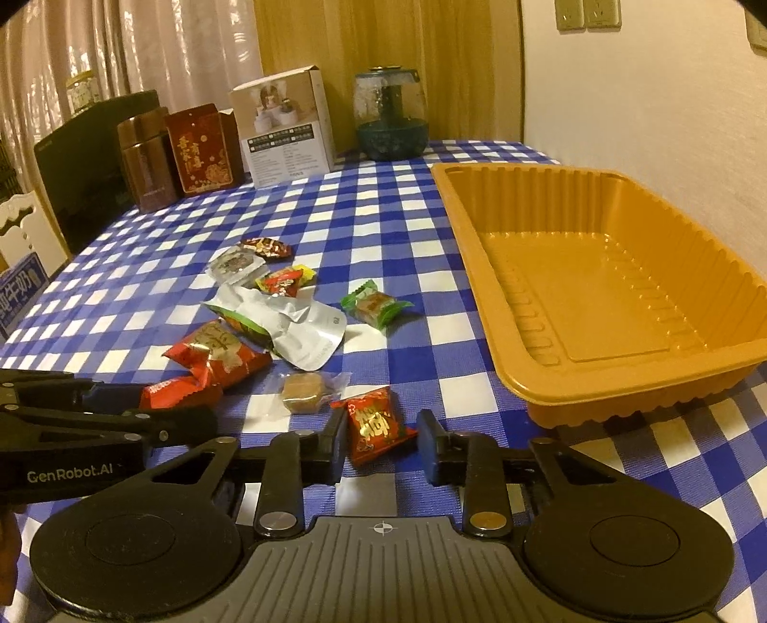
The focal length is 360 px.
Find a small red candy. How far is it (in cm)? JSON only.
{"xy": [376, 426], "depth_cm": 14.6}
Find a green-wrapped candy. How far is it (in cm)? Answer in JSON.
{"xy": [376, 306], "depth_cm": 23.3}
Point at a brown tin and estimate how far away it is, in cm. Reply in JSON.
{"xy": [146, 160], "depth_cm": 49.5}
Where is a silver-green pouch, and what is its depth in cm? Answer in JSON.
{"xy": [283, 321], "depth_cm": 22.2}
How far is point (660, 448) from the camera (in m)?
0.138
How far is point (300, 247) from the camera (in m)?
0.347
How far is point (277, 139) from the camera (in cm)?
49.6
